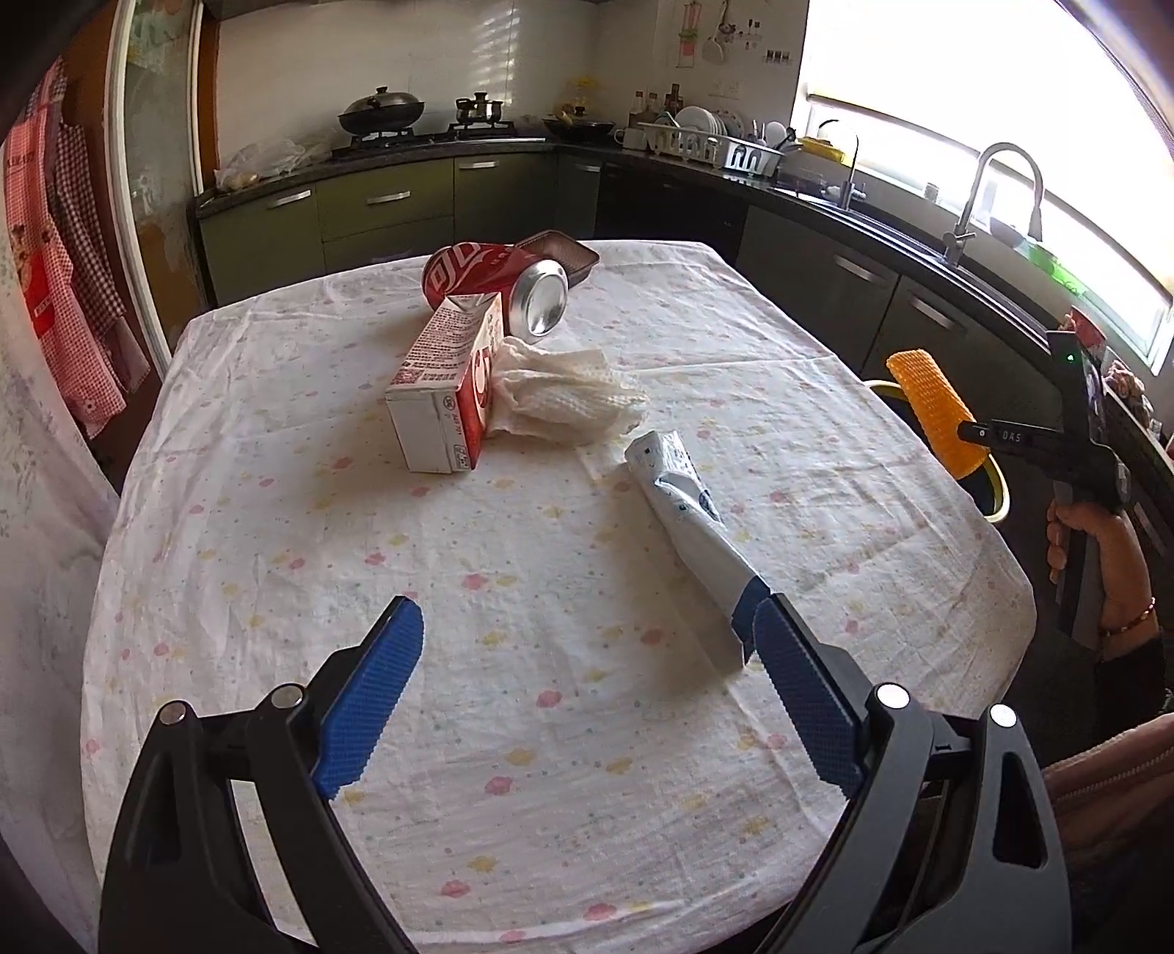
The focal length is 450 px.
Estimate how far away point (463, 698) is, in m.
0.15
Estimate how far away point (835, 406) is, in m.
0.31
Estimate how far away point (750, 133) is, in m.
1.12
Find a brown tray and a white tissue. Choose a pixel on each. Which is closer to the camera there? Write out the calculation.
Brown tray: pixel (577, 260), depth ≈ 40.2 cm
White tissue: pixel (552, 395), depth ≈ 24.2 cm
Depths: 24.2 < 40.2
Closer to the camera: white tissue
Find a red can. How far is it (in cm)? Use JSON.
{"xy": [532, 282], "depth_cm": 28.3}
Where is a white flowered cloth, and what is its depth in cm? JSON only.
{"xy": [580, 776], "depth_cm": 13.3}
